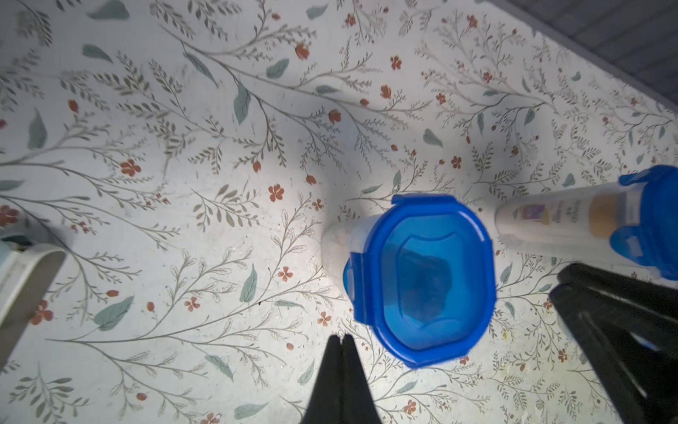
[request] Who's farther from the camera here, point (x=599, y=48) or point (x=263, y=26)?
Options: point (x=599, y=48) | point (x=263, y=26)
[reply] point (x=599, y=48)
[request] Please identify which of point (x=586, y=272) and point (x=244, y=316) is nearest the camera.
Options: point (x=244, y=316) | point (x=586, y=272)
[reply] point (x=586, y=272)
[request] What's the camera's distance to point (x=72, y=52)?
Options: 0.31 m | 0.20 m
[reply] 0.20 m
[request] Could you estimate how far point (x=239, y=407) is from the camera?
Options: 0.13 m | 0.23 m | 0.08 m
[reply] 0.23 m
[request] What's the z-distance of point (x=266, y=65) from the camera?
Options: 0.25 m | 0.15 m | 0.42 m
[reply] 0.25 m
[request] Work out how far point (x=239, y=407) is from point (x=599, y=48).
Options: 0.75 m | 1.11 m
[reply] 0.75 m
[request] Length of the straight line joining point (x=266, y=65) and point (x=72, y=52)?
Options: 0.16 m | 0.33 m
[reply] 0.16 m
